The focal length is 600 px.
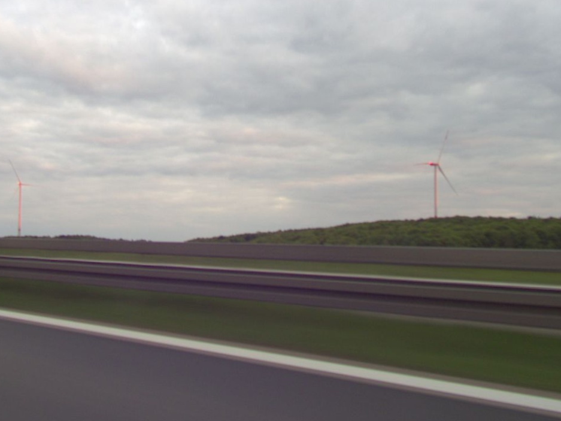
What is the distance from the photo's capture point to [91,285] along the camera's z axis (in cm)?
921

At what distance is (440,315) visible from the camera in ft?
21.0

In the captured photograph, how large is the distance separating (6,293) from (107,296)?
239 cm

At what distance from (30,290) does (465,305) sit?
7986mm

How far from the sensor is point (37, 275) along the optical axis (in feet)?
32.7

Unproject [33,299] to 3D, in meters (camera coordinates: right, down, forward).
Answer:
(-4.47, 1.58, 10.31)

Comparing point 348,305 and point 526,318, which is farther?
point 348,305

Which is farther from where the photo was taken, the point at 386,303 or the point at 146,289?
the point at 146,289

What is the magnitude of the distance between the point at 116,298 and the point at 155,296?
690 millimetres

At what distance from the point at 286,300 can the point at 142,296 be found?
3423mm

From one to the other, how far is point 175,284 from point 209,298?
697 millimetres

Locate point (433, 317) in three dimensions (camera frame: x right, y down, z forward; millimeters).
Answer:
(1600, 1116, 6796)

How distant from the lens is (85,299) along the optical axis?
33.3ft

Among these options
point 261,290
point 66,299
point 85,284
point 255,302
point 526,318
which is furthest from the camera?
point 66,299

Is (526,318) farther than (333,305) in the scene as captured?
No

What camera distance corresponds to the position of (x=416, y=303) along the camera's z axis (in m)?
6.59

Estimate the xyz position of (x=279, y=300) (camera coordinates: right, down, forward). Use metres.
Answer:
(-0.03, 1.07, 7.38)

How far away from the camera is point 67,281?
9.51 m

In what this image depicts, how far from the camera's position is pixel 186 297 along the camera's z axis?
8.89m

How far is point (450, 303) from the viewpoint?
6.48 meters

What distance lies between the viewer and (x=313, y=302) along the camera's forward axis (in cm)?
721

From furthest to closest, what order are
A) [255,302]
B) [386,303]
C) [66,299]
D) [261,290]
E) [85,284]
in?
[66,299]
[85,284]
[255,302]
[261,290]
[386,303]

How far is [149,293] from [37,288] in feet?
9.45
